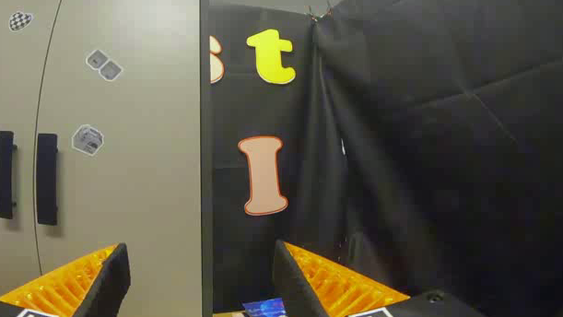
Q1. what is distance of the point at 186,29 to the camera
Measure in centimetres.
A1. Roughly 42 cm.

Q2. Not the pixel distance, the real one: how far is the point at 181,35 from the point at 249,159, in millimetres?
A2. My estimate is 701 mm.

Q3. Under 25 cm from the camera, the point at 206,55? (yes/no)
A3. no

